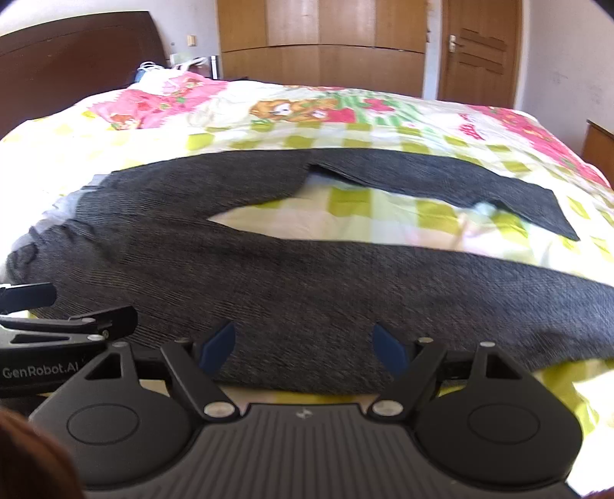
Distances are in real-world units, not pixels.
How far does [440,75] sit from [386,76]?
0.841m

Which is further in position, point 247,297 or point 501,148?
point 501,148

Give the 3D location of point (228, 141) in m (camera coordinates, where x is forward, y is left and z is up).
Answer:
(0.555, 0.158, 0.244)

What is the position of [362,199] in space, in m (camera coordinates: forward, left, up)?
(0.334, -0.072, 0.068)

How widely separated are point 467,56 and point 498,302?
120.42 inches

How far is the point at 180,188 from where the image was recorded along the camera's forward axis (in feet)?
1.166

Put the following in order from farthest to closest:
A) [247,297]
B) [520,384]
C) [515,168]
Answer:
[515,168], [247,297], [520,384]

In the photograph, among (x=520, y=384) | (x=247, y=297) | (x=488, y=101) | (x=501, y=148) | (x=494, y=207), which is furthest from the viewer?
(x=488, y=101)

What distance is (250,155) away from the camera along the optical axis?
41.4 cm

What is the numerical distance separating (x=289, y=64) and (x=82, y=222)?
2.224m

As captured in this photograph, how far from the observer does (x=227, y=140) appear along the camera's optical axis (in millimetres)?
555

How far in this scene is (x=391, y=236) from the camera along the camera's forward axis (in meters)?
0.287

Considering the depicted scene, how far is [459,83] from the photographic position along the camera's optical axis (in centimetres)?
217.8

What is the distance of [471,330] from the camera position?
0.607 feet

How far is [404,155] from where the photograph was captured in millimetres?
408

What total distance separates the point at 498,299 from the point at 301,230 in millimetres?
203

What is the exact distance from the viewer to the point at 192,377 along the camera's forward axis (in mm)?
66

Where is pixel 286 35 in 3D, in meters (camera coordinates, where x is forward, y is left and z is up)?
(1.786, 0.131, 1.770)

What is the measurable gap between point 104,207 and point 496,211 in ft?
1.812

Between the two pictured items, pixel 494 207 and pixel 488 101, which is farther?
pixel 488 101

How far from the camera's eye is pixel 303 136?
54.5 cm

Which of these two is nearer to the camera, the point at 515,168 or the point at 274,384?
the point at 274,384

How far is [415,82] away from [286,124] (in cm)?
192.0
